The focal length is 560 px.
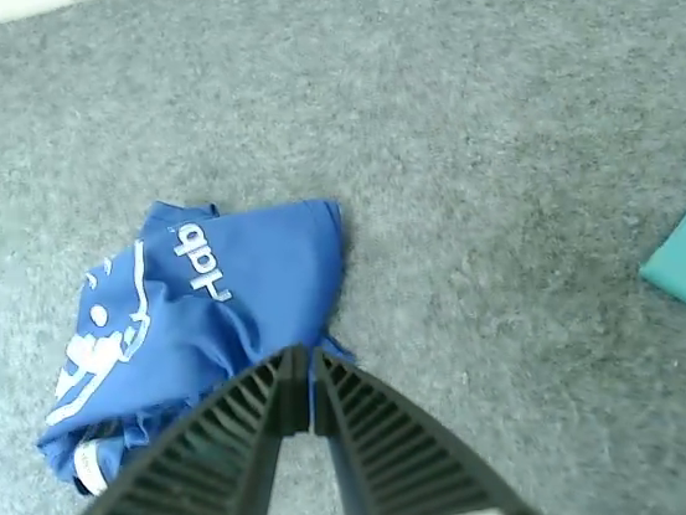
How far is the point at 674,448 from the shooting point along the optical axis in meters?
0.281

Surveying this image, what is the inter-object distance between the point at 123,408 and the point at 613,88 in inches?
13.45

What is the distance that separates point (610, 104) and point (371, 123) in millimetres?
147

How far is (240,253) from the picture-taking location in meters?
0.336

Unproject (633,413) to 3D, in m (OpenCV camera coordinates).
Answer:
(0.150, 0.081, 0.290)

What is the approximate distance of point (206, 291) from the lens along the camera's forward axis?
330 mm

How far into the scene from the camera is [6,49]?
48.0 cm

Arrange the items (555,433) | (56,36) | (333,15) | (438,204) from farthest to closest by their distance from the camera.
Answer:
1. (56,36)
2. (333,15)
3. (438,204)
4. (555,433)

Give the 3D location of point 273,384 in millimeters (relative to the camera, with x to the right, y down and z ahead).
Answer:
(-15, 27, 119)

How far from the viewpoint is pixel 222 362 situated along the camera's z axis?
11.98 inches

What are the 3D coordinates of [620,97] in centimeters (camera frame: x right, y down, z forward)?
(16.9, -9.7, 34.4)

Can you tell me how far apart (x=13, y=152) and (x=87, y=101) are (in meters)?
0.071

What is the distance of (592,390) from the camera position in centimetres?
29.7

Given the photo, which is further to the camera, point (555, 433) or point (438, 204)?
point (438, 204)

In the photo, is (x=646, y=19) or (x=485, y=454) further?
(x=646, y=19)

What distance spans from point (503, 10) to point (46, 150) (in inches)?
13.82

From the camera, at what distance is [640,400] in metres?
0.291

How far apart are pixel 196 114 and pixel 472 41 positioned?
20.1 cm

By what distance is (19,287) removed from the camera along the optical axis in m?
0.402

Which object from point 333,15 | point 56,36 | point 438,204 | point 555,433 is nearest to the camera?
point 555,433

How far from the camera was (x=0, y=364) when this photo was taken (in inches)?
15.19

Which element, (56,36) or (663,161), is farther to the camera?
(56,36)

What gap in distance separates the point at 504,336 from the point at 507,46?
19.3 centimetres
